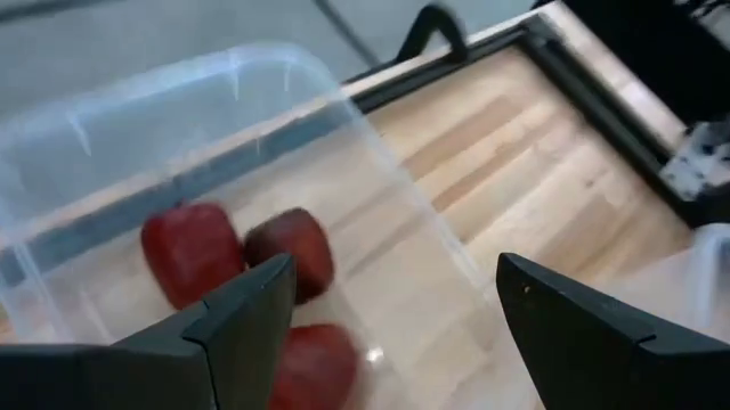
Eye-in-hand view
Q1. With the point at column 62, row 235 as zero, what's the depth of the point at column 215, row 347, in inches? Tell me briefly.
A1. -8.7 in.

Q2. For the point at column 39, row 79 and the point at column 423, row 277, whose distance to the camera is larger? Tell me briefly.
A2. the point at column 39, row 79

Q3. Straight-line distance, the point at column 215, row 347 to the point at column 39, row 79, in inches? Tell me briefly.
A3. Approximately 65.4 in.

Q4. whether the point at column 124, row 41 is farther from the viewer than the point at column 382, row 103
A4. yes

